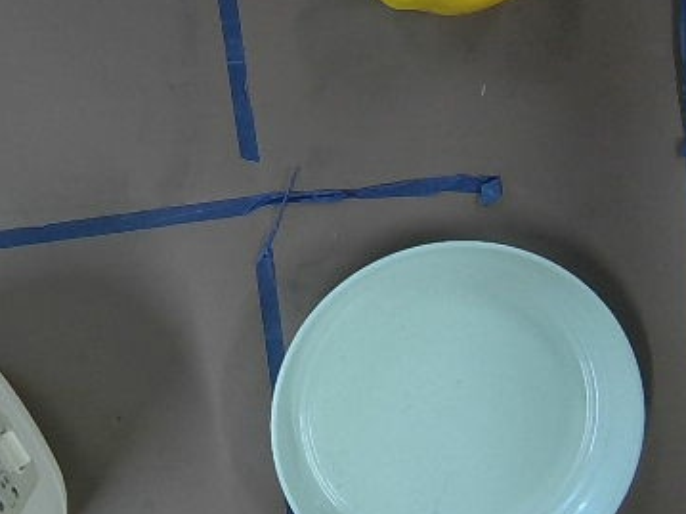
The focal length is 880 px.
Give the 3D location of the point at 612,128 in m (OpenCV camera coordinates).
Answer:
(0.145, -0.070, 0.494)

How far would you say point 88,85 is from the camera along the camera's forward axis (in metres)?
0.46

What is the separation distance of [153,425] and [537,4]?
0.31 m

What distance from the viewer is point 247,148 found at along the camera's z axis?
477 mm

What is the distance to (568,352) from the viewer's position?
500 millimetres

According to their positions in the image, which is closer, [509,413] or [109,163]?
[109,163]

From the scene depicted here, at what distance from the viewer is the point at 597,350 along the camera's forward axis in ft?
1.62

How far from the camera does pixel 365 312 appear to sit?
0.48 meters

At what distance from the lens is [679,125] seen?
497mm

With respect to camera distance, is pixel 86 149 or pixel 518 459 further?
pixel 518 459

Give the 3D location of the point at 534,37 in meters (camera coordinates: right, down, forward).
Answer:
(0.101, -0.118, 0.483)

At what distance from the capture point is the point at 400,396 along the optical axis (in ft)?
1.63

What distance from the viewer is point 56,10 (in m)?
0.46

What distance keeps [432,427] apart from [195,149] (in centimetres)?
20.2

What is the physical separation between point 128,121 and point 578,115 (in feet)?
0.80

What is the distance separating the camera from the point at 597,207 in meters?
0.50

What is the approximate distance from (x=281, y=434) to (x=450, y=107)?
0.20 meters

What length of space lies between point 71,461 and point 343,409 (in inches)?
6.20

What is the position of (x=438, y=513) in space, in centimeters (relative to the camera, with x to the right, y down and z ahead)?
(5.3, 14.5, 50.9)

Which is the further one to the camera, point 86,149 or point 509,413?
point 509,413

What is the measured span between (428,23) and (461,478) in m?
0.25
